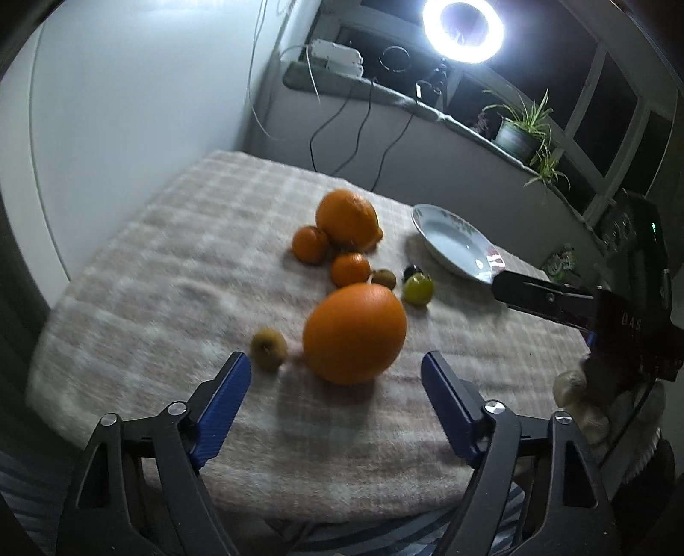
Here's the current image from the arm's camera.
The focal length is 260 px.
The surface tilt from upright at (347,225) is 18°.
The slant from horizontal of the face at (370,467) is 0°.
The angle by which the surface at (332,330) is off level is 47°.
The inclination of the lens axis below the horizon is 40°.
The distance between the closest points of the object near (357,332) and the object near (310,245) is 86 millimeters.
